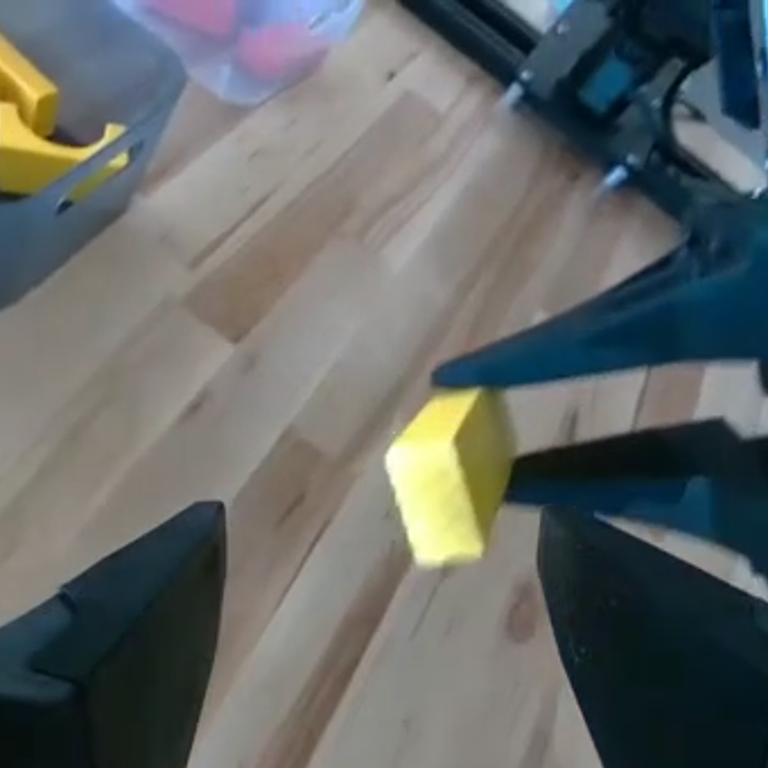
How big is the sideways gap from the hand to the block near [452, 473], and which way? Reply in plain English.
It comes to 1.3 cm to the right.
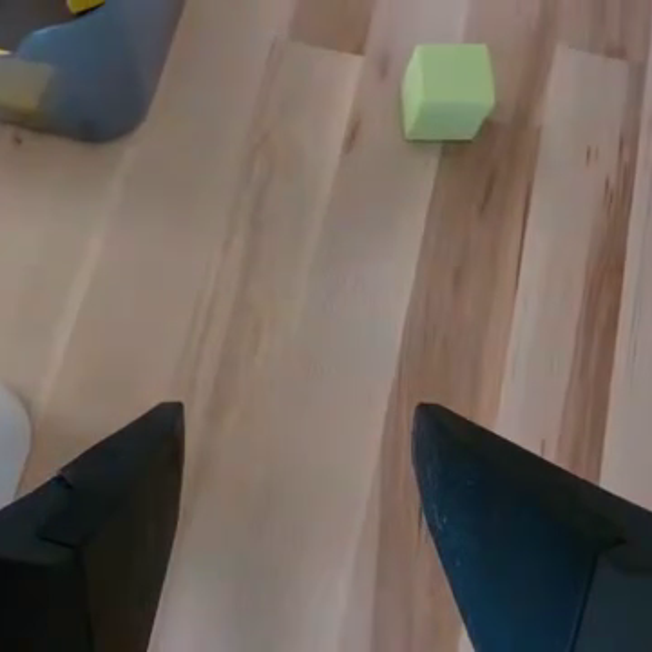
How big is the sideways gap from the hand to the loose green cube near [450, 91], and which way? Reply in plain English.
It comes to 7.1 cm to the right.
